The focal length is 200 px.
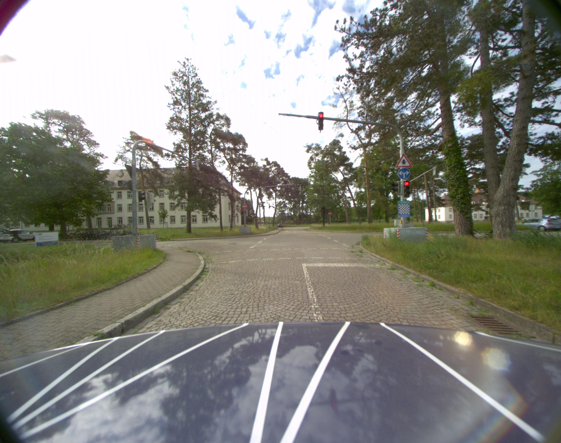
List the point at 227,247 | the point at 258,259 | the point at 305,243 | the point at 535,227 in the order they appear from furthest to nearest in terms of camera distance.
the point at 535,227 → the point at 305,243 → the point at 227,247 → the point at 258,259

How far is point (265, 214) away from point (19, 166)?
4807 centimetres

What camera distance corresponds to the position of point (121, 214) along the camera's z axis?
53.2m

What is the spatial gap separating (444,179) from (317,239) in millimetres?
10476

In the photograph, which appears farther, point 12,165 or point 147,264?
point 12,165

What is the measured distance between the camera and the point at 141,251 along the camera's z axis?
31.8ft

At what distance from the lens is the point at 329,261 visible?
8423mm

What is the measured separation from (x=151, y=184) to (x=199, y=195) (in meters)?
26.0

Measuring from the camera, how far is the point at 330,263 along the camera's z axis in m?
8.00

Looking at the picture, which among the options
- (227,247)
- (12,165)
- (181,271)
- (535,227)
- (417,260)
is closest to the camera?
(417,260)

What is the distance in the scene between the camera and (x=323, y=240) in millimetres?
17485

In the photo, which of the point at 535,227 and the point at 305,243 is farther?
the point at 535,227

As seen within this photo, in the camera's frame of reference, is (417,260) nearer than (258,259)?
Yes

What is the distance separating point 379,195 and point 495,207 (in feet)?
76.1

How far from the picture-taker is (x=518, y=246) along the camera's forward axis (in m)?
7.03

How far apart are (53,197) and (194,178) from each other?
14413 millimetres

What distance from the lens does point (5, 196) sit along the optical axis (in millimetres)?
18924

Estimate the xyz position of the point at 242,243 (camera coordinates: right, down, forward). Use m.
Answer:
(-3.19, 1.66, 16.18)

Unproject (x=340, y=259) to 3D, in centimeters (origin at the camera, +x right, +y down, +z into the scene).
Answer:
(269, 162, 899)

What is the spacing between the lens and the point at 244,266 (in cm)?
803

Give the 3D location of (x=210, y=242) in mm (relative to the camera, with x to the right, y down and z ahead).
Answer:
(-6444, 1712, 17797)

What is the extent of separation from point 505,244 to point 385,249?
537cm

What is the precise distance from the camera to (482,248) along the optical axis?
25.8 feet
